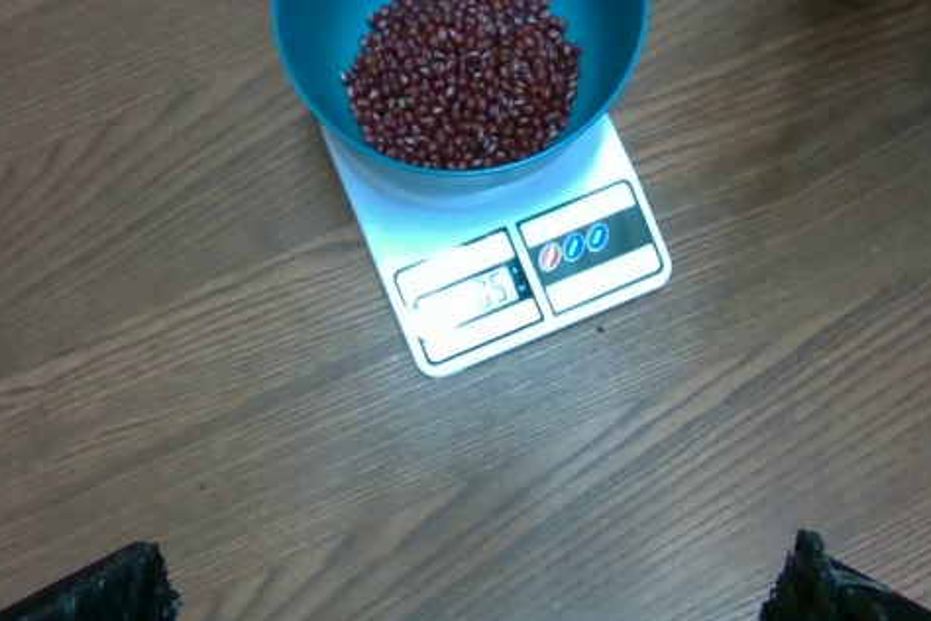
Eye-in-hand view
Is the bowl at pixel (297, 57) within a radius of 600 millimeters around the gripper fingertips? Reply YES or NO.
YES
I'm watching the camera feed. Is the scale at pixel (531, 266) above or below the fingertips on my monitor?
Above
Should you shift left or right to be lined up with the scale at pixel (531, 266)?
Right
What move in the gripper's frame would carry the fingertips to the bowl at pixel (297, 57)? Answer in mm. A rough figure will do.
86 millimeters to the left, 67 millimeters up, 251 millimeters forward
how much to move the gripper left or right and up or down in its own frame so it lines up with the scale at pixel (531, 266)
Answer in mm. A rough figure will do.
26 millimeters to the right, 39 millimeters down
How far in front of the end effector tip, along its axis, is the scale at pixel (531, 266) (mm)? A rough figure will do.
~268 millimeters
